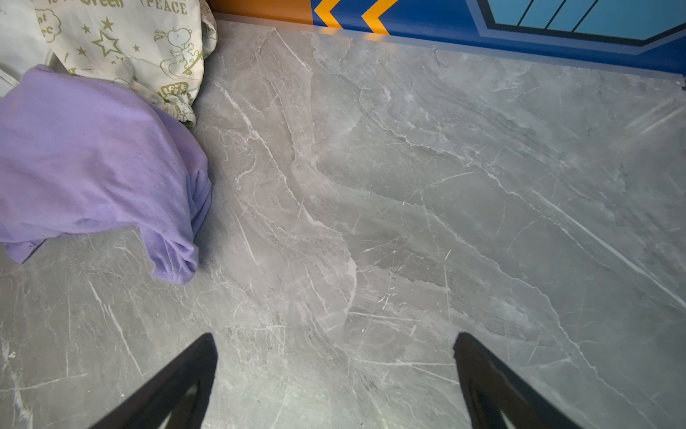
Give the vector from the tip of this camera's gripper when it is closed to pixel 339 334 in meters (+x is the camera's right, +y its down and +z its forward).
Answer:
(0.005, 0.068, 0.146)

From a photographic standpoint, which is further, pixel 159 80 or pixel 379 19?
pixel 379 19

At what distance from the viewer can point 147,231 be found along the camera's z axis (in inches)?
9.73

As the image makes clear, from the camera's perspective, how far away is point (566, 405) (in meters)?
0.212

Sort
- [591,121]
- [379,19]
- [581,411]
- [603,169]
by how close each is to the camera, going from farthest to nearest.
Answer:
1. [379,19]
2. [591,121]
3. [603,169]
4. [581,411]

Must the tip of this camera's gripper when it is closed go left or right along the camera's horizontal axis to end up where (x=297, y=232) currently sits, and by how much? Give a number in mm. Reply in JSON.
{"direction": "left", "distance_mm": 43}

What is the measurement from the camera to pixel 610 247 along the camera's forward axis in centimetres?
25.4

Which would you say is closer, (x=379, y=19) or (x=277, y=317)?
(x=277, y=317)

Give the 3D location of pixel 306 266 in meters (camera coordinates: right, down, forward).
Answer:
(-0.032, 0.060, 0.266)

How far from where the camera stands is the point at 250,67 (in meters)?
0.376

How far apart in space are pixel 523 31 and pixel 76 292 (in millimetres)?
669

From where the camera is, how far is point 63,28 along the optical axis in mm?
266

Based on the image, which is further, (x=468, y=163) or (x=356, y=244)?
(x=468, y=163)

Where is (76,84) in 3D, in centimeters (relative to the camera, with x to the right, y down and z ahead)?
(-28.7, -12.9, 26.7)

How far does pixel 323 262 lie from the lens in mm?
266

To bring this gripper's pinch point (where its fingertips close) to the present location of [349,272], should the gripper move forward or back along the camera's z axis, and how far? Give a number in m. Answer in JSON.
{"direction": "forward", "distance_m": 0.166}

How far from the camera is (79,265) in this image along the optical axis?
28.1 centimetres

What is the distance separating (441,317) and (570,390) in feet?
0.387

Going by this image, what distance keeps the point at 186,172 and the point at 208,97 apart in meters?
0.159

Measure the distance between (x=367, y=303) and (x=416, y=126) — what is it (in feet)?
0.723

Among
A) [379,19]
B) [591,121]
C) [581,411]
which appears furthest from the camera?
[379,19]

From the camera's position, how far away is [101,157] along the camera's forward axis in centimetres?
25.5

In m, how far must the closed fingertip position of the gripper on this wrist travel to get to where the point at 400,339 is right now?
0.171

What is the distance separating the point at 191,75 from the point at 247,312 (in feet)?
1.035

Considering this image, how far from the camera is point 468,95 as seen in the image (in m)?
0.334

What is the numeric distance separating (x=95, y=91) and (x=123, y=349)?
0.864ft

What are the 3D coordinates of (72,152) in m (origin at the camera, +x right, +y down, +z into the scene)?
(-0.285, -0.057, 0.261)
